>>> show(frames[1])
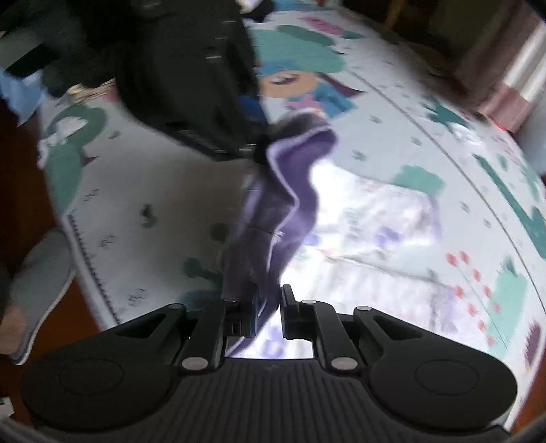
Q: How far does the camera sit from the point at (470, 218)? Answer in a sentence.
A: From the viewpoint of this photo, the point at (470, 218) is 455 mm away.
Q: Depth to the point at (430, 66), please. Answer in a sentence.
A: The z-distance from the camera to the point at (430, 66) is 703 mm.
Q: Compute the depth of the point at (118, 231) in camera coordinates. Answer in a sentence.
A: The camera is separated from the point at (118, 231) by 350 mm.
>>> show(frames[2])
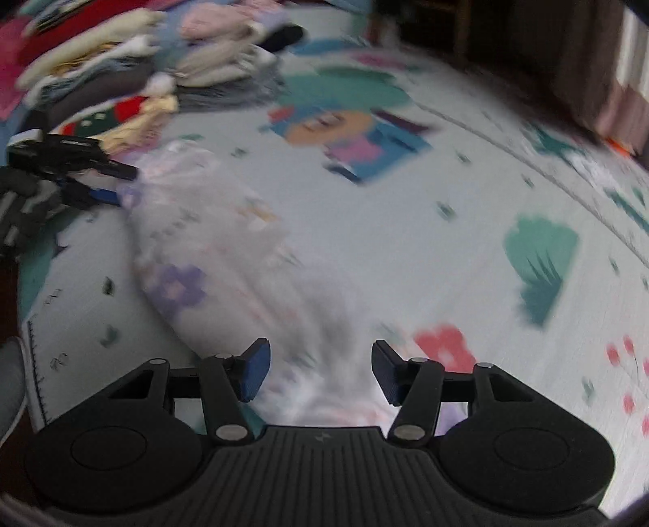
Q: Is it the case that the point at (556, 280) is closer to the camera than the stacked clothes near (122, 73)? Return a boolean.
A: true
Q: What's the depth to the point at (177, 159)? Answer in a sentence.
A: The depth of the point at (177, 159) is 300 mm.
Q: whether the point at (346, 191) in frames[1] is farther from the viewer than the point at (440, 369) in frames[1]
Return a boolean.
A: true
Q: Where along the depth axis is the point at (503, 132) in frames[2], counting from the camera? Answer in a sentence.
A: The camera sees the point at (503, 132) in frames[2] at a depth of 469 mm.
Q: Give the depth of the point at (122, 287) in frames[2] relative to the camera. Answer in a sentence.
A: As far as I can tell, the point at (122, 287) in frames[2] is 268 mm from the camera.
